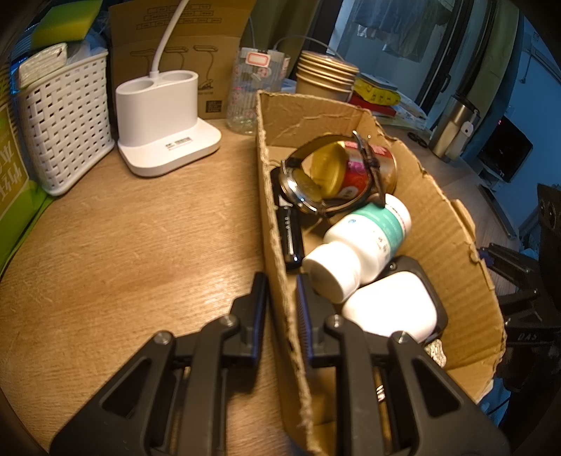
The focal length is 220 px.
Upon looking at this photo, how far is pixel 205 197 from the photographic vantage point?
166mm

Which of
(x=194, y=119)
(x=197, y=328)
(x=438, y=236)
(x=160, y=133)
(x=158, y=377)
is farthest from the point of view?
(x=194, y=119)

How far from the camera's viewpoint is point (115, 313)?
0.308 ft

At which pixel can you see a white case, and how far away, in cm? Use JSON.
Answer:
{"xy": [393, 309], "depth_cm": 9.6}

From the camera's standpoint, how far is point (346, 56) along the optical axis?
166.5cm

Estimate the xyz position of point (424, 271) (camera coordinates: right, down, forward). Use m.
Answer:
(0.108, 0.034, 0.131)

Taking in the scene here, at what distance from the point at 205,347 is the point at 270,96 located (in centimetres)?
20.7

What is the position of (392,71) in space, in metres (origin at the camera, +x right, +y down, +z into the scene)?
(1.123, -1.532, 1.489)

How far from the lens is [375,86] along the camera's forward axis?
0.35 metres

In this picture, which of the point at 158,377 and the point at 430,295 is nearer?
the point at 158,377

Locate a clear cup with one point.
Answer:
(251, 91)

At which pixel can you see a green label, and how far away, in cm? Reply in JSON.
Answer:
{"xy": [383, 221], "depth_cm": 12.1}

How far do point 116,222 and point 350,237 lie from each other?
0.544 feet

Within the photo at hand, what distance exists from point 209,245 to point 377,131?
0.19 metres

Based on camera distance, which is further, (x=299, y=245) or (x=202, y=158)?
(x=202, y=158)

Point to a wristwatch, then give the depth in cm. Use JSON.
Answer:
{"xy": [309, 186], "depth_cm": 15.7}

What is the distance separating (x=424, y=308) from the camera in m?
0.09

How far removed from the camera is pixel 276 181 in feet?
0.50

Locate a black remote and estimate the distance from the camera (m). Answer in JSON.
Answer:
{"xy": [289, 235], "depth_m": 0.136}

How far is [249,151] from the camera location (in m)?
0.22

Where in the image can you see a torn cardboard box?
(268, 196)

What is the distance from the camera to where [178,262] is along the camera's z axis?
0.13 m

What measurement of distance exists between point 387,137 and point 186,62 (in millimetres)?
237
